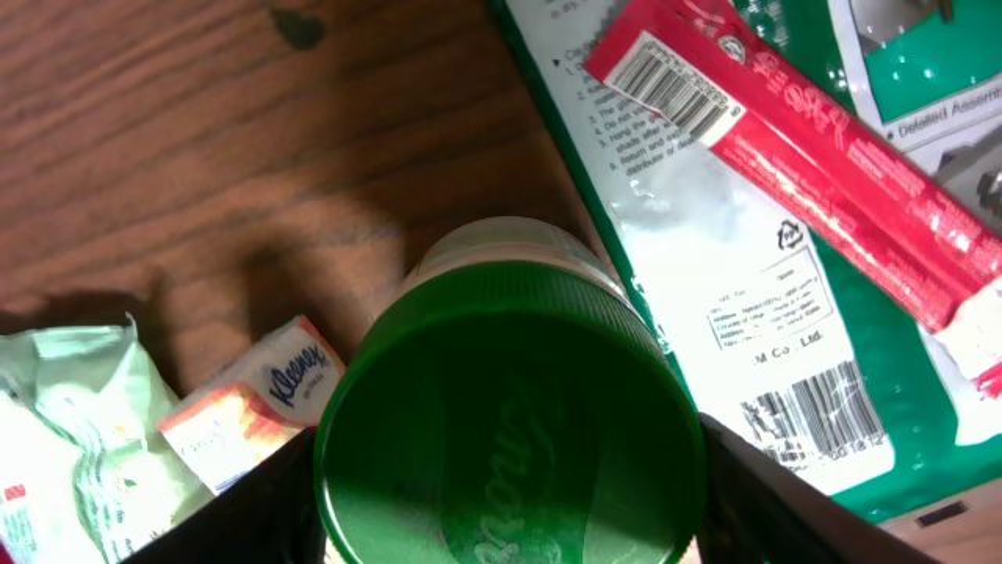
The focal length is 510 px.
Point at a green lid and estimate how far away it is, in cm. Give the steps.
Pixel: (509, 447)
Edge pixels: (326, 412), (694, 412)
Span in pixels = 694 - 326 = 368 px
Physical span ≈ 5.5 cm
Depth = focal length * physical span / span in pixels = 510 * 5.5 / 368 = 7.6 cm
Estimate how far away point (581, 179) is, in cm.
14.6
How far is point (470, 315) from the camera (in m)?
0.07
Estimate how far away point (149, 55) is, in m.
0.15
